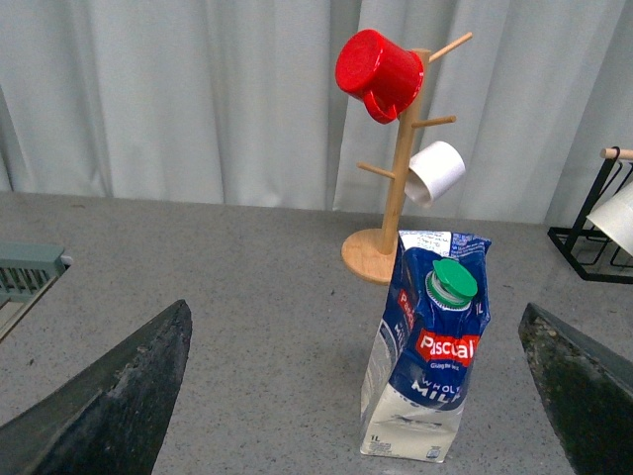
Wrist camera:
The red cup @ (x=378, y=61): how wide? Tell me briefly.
The red cup @ (x=378, y=61): about 3.7 inches.
